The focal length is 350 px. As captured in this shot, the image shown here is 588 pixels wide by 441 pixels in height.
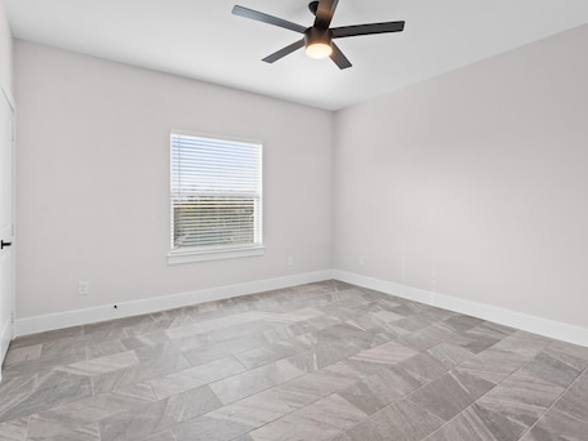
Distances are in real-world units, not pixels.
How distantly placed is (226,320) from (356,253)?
7.28 ft

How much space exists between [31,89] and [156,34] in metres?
1.31

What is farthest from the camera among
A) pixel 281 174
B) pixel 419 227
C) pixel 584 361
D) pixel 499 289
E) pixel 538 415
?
pixel 281 174

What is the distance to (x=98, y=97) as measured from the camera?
3.71 meters

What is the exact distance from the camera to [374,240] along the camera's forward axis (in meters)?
4.86

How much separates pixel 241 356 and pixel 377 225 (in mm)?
2681

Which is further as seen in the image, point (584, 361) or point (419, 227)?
point (419, 227)

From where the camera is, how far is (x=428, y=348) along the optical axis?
9.53 feet

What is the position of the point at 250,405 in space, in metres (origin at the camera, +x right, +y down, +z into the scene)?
(-0.24, 1.10, 2.21)

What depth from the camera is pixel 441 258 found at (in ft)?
13.0

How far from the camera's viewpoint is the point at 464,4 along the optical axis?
8.06 ft

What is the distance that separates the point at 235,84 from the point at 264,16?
7.18 feet

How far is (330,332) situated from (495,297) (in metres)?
1.72

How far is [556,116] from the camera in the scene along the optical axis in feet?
9.52

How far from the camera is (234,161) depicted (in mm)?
4621

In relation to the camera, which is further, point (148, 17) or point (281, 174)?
point (281, 174)

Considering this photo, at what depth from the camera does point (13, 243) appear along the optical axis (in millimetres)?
3374

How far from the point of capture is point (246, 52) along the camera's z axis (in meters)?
3.41

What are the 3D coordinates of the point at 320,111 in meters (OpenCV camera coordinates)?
(0.43, -1.69, 5.33)

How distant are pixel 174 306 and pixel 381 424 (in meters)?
2.89

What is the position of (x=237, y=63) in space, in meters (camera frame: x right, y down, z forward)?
(-0.57, -1.65, 3.69)

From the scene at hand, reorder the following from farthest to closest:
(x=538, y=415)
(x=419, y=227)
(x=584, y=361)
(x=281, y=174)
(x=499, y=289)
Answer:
(x=281, y=174), (x=419, y=227), (x=499, y=289), (x=584, y=361), (x=538, y=415)
